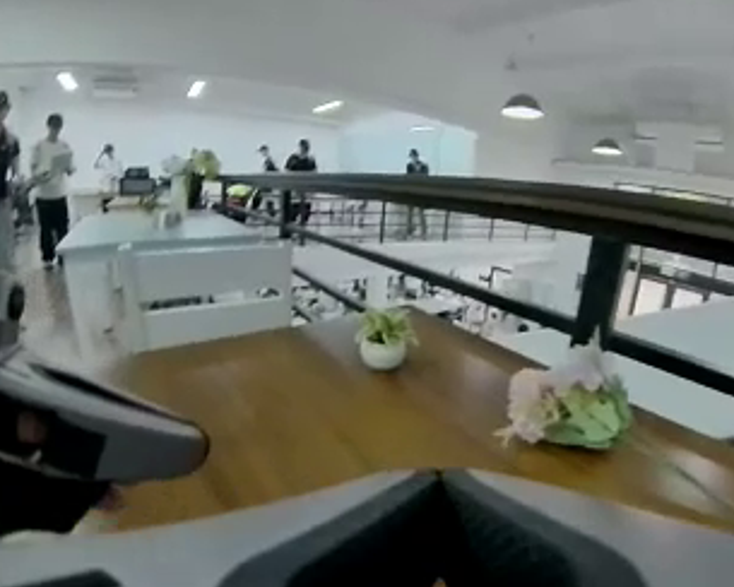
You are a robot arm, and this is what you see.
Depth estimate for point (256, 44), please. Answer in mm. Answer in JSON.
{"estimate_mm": 3495}
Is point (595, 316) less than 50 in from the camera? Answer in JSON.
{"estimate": true}
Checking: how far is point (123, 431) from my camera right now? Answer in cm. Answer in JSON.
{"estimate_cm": 13.4}
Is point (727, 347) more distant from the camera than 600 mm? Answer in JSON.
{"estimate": true}
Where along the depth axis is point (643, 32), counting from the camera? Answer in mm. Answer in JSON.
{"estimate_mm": 2756}
